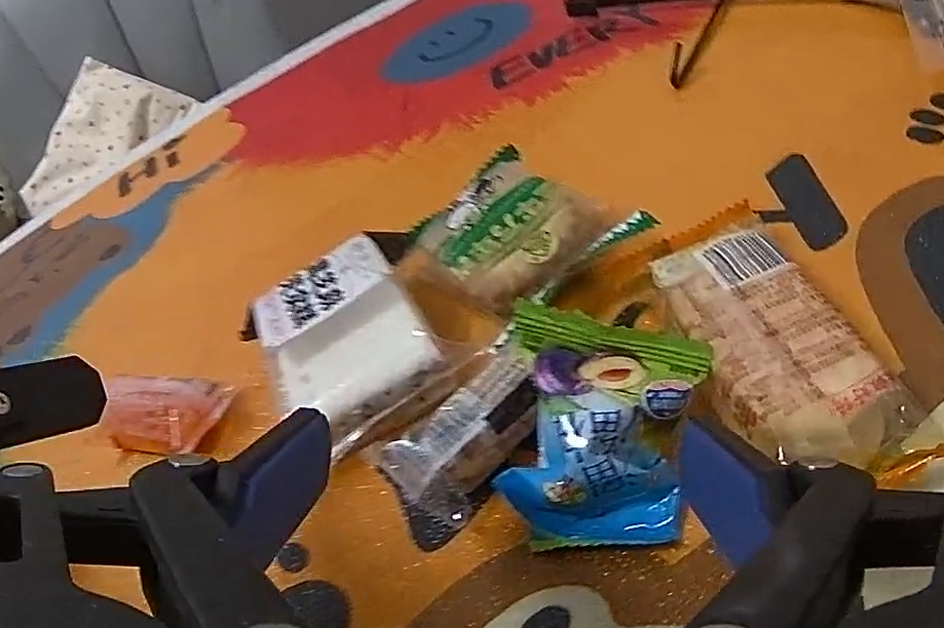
Operator: If you covered the half of the photo that does show the beige cracker pack at pixel (x=787, y=343), which half would stay visible, left or right?
Robot: left
Operator: Taking x as the pixel column, increasing rightward, which object would argmin over x return: the blue snack pouch or the beige cracker pack at pixel (x=787, y=343)?
Robot: the blue snack pouch
Operator: In the picture, if the white cake pack at pixel (x=350, y=338) slid a little to the right, would the sideways gap between the white cake pack at pixel (x=350, y=338) and the blue snack pouch widen?
Robot: no
